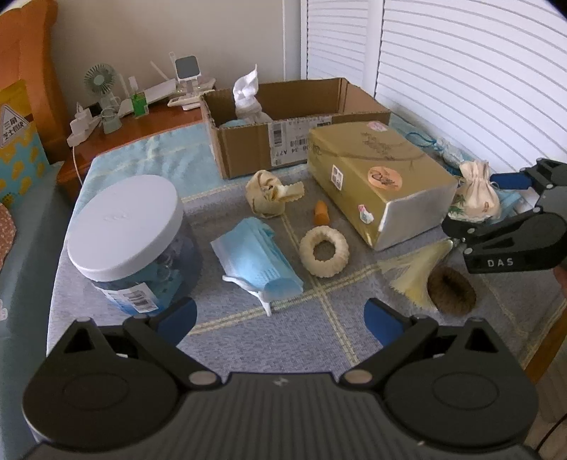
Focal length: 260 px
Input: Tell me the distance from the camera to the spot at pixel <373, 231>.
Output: 20.8cm
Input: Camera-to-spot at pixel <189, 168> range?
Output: 32.4cm
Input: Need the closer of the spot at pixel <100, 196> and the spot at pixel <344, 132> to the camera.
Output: The spot at pixel <100, 196>
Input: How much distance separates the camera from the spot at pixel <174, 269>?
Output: 17.9cm
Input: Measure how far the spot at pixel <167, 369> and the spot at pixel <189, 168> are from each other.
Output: 30.4cm
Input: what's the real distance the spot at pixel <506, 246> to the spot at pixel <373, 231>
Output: 11.1cm
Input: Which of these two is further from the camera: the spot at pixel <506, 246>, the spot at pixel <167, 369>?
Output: The spot at pixel <506, 246>
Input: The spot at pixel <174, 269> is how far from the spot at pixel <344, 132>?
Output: 20.5cm
